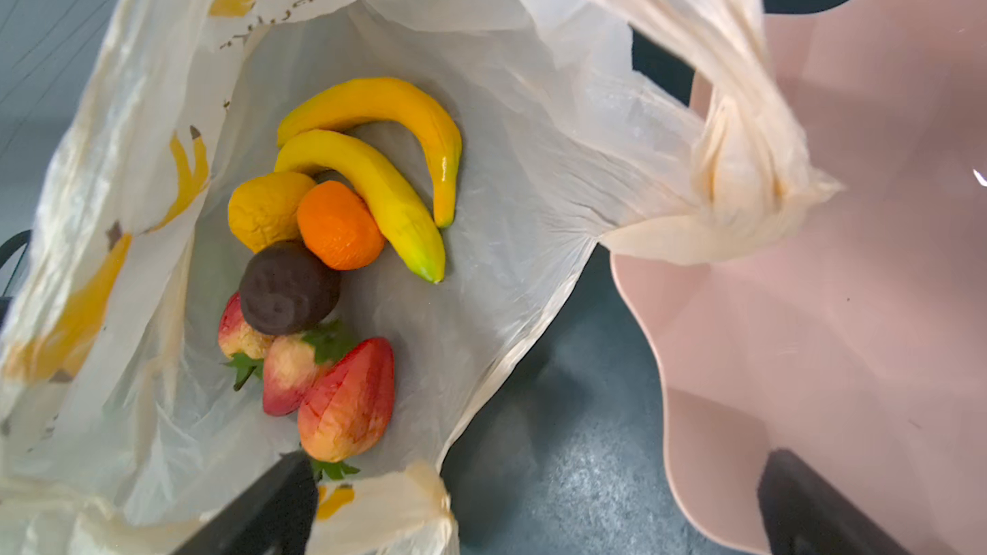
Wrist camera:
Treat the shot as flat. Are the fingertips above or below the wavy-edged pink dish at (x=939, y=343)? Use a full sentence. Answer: In the shot, the fingertips are below the wavy-edged pink dish at (x=939, y=343).
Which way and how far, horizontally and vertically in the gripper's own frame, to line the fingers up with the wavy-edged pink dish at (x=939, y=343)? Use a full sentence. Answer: To line the gripper up with the wavy-edged pink dish at (x=939, y=343) in its own frame, it should move 179 mm to the right and 41 mm down.
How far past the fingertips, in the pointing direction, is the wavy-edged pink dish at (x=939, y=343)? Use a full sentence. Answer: Projected onto the approach axis, the distance from the fingertips to the wavy-edged pink dish at (x=939, y=343) comes to 93 mm.
